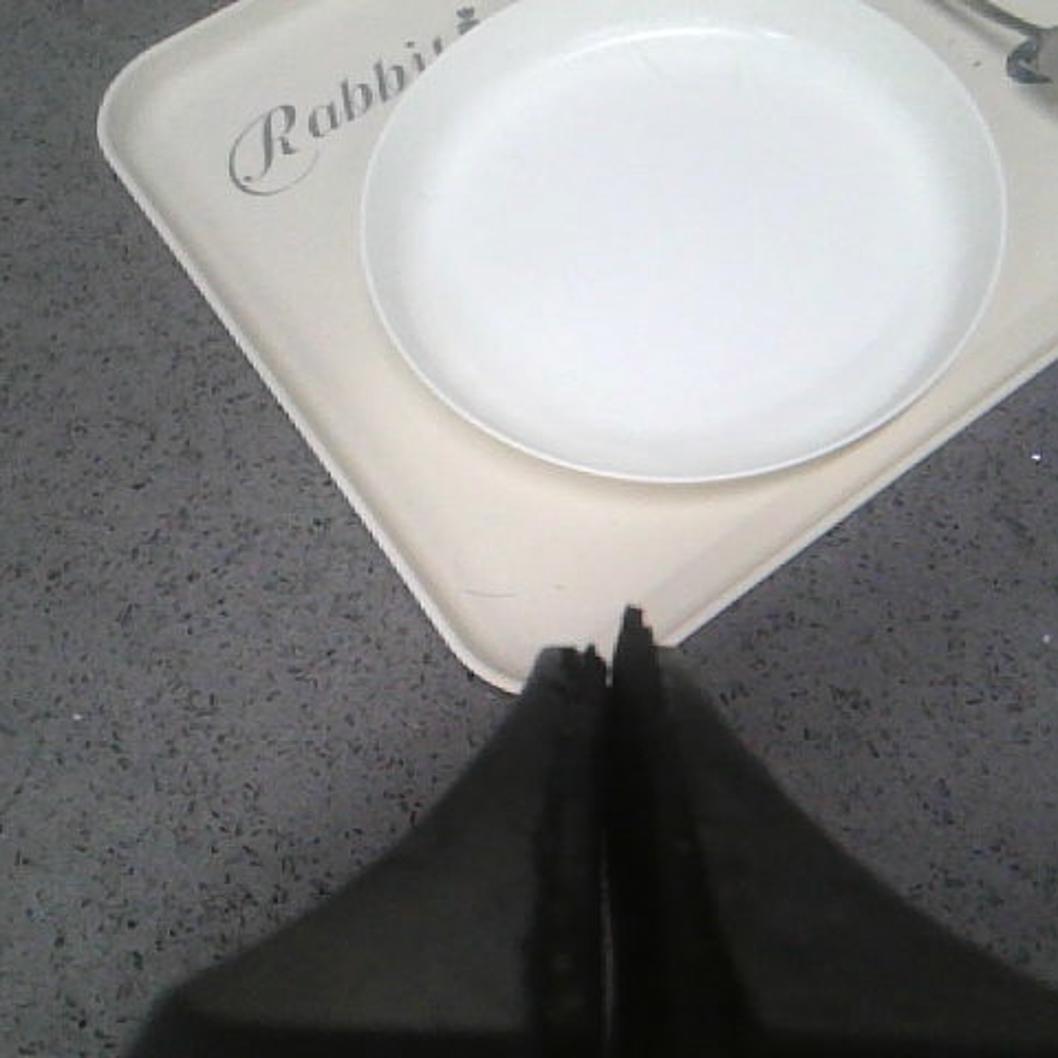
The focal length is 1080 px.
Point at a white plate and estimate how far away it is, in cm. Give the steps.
Location: (684, 241)
Edge pixels: (362, 241), (1001, 241)
Size in pixels = 1001 - 362 = 639 px
Actual size ≈ 18.3 cm
Depth = focal length × actual size / size in pixels = 1080 × 18.3 / 639 = 30.9 cm
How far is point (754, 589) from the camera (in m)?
0.282
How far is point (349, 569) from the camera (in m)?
0.292
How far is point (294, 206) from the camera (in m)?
0.346
